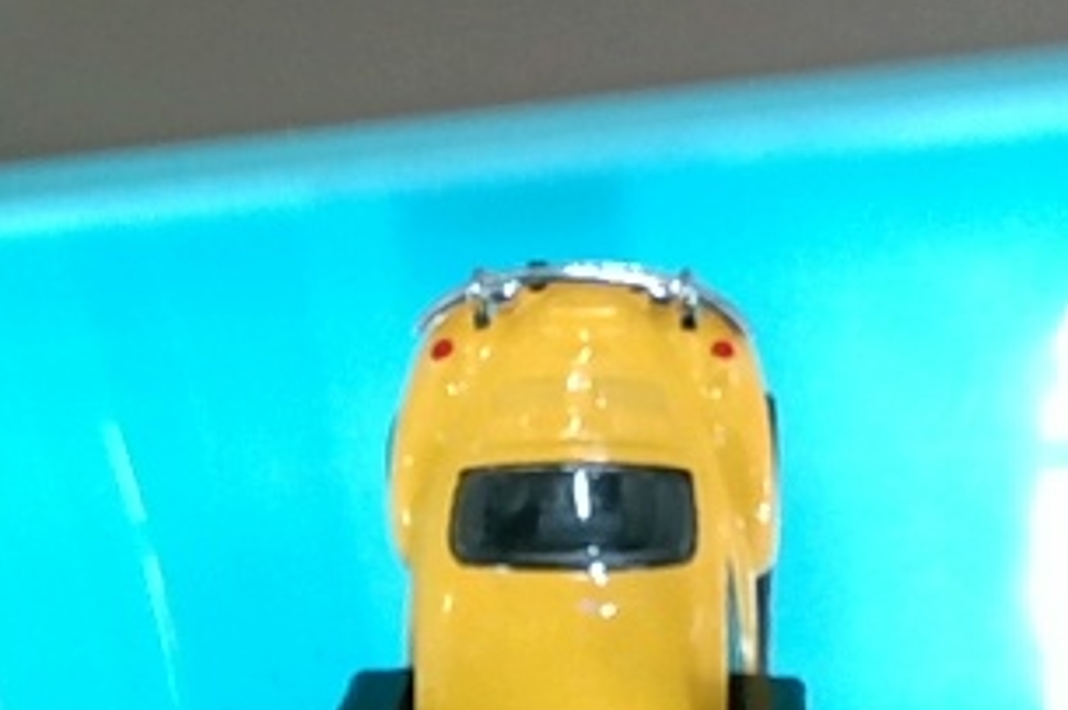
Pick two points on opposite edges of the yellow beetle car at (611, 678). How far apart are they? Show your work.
True size ≈ 3.3 cm
Edge pixels: (414, 678), (730, 678)
Apparent size = 730 − 414 = 316 px
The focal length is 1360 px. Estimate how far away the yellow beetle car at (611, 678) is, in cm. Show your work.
Distance = focal length × true size / apparent size = 1360 × 3.3 / 316 = 14.2 cm
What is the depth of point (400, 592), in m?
0.331
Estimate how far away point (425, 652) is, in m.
0.143
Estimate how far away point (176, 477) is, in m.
0.330
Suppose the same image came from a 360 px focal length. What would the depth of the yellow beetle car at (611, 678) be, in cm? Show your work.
Distance = focal length × true size / apparent size = 360 × 3.3 / 316 = 3.8 cm
